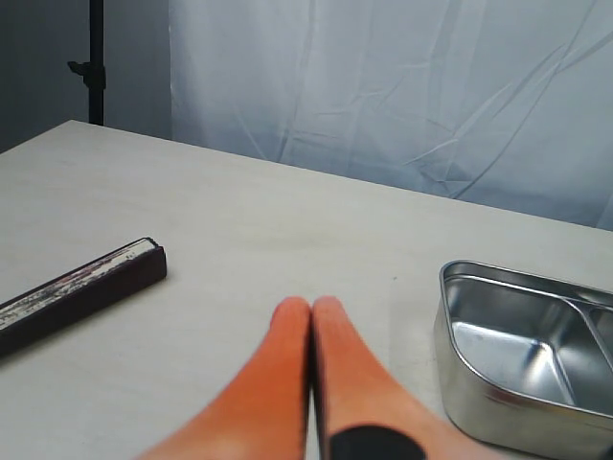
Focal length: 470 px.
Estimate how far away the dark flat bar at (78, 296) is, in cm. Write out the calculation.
Physical size ≈ 3.8 cm
Opposite edges: (67, 273), (87, 315)
Size in the image = √((87 - 67)² + (315 - 273)²) = 47 px
Distance = focal length · physical size / size in the image = 470 · 3.8 / 47 = 38.0 cm
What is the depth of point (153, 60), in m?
0.758
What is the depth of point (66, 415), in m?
0.306
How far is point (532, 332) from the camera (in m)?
0.441
